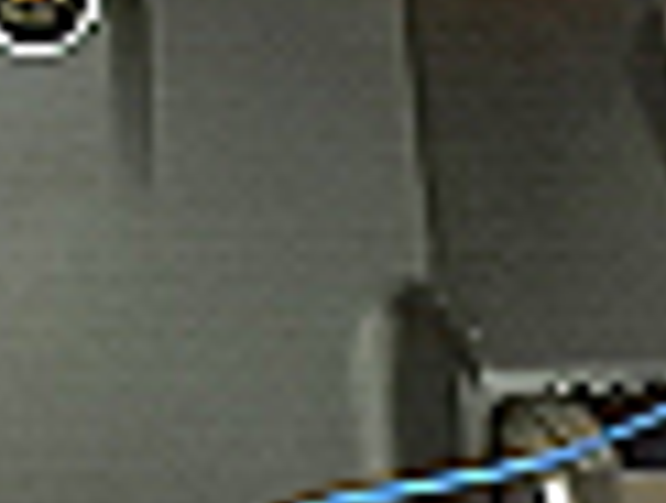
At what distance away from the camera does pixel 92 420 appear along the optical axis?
400 millimetres

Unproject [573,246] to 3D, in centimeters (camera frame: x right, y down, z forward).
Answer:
(12.4, -0.2, 51.3)

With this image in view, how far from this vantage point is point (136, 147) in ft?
1.42

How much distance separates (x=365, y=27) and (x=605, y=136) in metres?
0.15

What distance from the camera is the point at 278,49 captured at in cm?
45.9

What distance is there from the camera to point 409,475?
405 mm

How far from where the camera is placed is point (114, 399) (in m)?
0.40

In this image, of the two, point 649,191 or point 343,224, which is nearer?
point 343,224

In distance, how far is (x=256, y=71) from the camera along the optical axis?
1.490ft

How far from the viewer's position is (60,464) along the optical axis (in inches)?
15.48

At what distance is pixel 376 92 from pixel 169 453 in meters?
0.19

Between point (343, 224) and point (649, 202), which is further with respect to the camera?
point (649, 202)

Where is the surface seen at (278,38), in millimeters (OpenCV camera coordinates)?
(-25, -97, 461)

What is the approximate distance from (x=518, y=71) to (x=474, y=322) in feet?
0.47

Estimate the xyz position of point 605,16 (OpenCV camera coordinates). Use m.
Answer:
(0.152, -0.130, 0.559)

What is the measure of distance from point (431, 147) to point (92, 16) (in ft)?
0.59

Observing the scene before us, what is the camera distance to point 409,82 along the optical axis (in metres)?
0.47

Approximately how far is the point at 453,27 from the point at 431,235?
0.14 m

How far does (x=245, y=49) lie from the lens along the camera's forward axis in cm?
45.6
